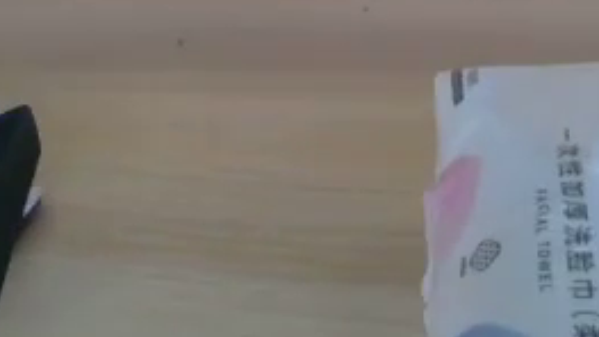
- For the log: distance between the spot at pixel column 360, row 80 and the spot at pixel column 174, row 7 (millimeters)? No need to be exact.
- 169 mm
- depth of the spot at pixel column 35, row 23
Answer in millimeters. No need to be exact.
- 519 mm
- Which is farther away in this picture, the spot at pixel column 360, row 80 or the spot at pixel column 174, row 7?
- the spot at pixel column 174, row 7
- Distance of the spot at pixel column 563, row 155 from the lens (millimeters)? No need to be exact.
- 199 mm
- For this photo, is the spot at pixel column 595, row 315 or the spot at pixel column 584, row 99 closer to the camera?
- the spot at pixel column 595, row 315
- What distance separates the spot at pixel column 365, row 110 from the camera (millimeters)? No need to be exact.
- 395 mm
